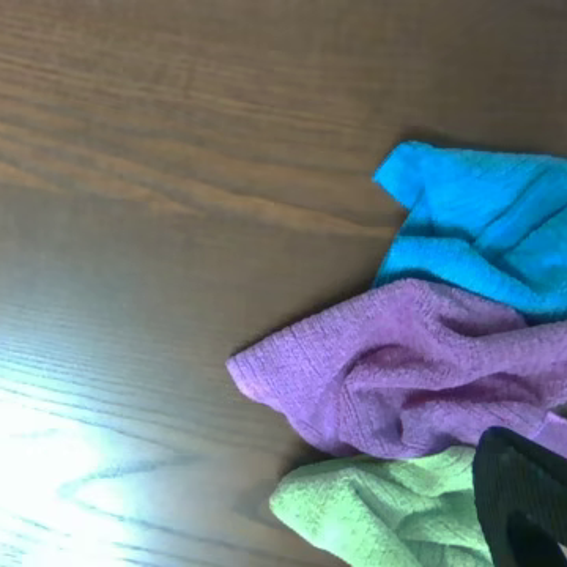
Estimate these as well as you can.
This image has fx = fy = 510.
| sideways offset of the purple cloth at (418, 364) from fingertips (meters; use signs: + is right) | 0.132 |
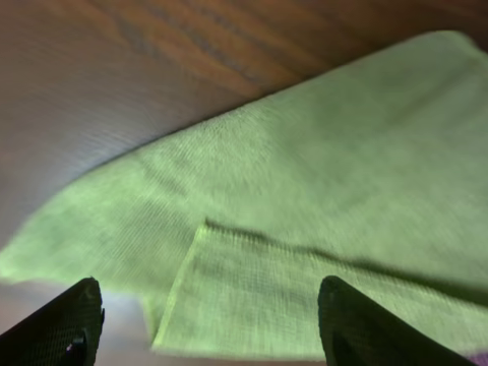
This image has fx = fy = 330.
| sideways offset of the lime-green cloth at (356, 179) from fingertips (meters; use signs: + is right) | 0.089 |
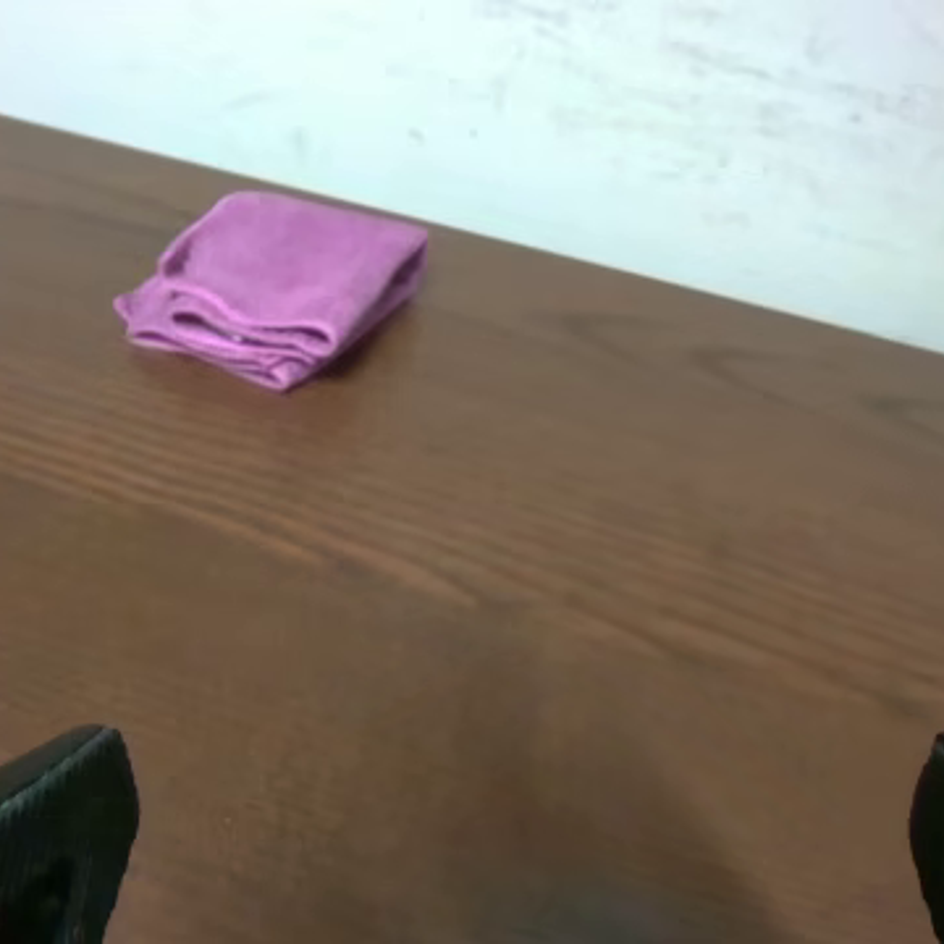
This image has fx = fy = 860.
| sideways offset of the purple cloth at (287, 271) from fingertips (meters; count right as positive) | -0.120 |
